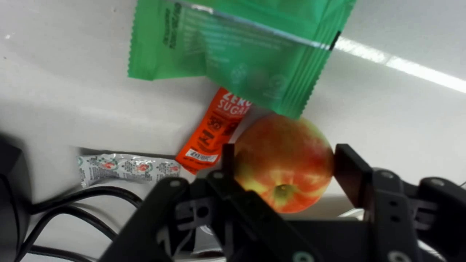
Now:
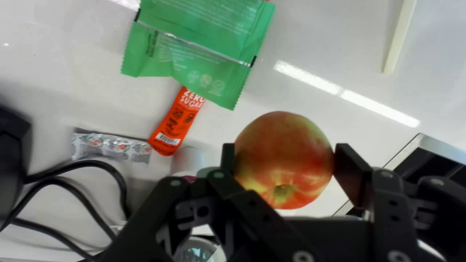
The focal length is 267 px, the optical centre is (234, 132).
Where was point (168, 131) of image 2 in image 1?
[202, 146]
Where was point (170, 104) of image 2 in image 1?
[203, 113]
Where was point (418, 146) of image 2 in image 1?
out of view
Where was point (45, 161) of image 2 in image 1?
[50, 189]
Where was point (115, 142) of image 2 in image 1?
[133, 162]
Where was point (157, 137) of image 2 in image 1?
[187, 154]
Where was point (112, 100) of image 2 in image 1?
[123, 112]
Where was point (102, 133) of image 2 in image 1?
[116, 153]
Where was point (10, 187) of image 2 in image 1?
[7, 231]
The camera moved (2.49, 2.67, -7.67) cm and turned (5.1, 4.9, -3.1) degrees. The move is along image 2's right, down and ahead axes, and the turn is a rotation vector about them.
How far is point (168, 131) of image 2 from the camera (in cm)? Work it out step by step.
Match in image 1: (202, 146)
Lens distortion: small
Corrected for the turn = (202, 146) rotated by (-5.1, -4.9, 3.1) degrees = (177, 168)
Shift in y = 168 - 131 = 37 px
Pixels from centre = 168 - 132 = 36 px
Depth = (focal length × move down - pixels from centre × move ahead) / shift = (267 × 2.67 - 36 × (-7.67)) / 37 = (712.89 - (-276.12)) / 37 = 989.01 / 37 = 26.7 cm
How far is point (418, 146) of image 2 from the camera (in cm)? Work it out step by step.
Match in image 1: out of view, so can't triangulate
Depth by eye ≈ 33.6 cm
